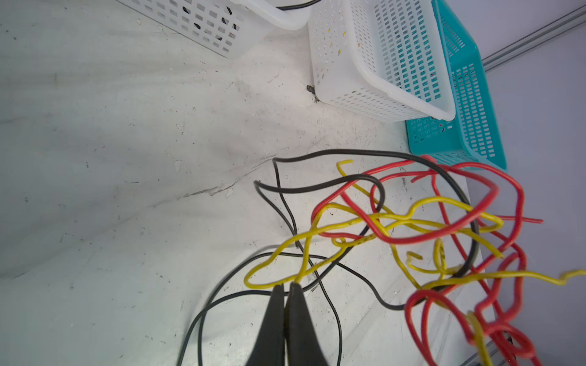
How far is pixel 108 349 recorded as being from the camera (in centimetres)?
15.1

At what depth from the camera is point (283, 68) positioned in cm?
30.0

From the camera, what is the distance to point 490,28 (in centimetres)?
55.6

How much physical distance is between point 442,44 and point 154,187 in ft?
1.67

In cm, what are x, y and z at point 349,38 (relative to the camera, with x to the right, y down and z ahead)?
(6.4, -13.9, 21.6)

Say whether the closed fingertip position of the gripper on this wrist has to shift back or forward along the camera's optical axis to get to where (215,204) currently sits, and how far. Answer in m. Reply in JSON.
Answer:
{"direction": "forward", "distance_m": 0.117}

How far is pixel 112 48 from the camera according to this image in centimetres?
19.0

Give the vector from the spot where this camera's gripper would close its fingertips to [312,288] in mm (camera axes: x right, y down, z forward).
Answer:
(32, 73, 159)

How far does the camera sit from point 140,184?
0.18 metres

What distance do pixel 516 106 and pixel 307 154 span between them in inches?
28.35

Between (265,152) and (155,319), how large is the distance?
182 mm

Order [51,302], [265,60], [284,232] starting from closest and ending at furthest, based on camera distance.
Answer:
[51,302]
[284,232]
[265,60]

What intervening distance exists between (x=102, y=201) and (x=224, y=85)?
0.16m

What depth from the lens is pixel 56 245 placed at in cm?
14.7

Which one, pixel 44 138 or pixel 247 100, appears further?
pixel 247 100

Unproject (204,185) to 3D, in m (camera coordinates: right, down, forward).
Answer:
(-0.084, 0.005, 0.210)

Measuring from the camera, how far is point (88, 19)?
0.18 meters

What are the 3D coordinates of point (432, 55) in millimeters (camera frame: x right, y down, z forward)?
(264, -212, 374)

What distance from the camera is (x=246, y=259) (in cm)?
21.7

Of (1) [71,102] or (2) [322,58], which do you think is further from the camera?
(2) [322,58]

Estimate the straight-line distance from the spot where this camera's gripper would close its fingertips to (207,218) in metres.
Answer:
0.14

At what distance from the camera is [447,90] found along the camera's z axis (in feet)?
1.16

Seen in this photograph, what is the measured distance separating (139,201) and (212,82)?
0.14 metres

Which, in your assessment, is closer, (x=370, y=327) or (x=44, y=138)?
(x=44, y=138)

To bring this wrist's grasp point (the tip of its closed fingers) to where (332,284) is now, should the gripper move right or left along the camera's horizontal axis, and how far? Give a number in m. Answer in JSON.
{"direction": "right", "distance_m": 0.060}

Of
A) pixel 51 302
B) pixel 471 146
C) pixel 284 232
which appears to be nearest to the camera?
pixel 51 302

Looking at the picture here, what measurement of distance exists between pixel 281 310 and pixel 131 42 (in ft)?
0.84
